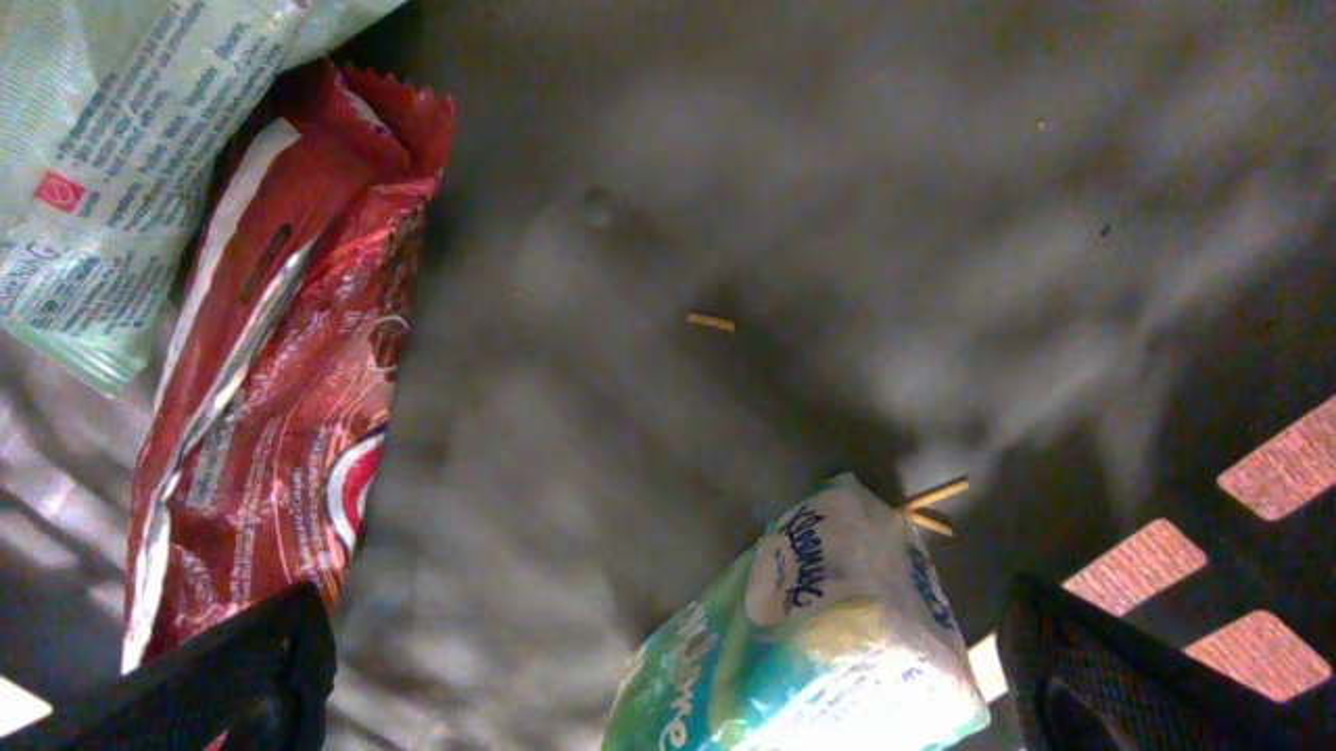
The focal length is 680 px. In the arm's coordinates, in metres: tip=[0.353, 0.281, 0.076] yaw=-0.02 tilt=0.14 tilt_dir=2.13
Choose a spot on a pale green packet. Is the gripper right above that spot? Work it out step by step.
Pale green packet: at (808, 660)
Going straight down, the gripper lands at: (685, 445)
Offset right in the image: about 0.022 m
Offset up in the image: about -0.013 m
Image right, in the arm's axes = (cos(yaw), sin(yaw)) = (cos(-0.02), sin(-0.02)) = (1.000, -0.020)
Image up, in the arm's axes = (-sin(yaw), cos(yaw)) = (0.020, 1.000)
Move = offset right * image right + offset up * image up = 0.022 * (1.000, -0.020) + (-0.013) * (0.020, 1.000) = (0.022, -0.013) m
New position = tip + move = (0.353, 0.281) + (0.022, -0.013) = (0.375, 0.268) m
Length of the move = sqrt(0.022^2 + (-0.013)^2) = 0.026 m
Lined up (within 0.02 m)? 0.026 >= 0.02, so no
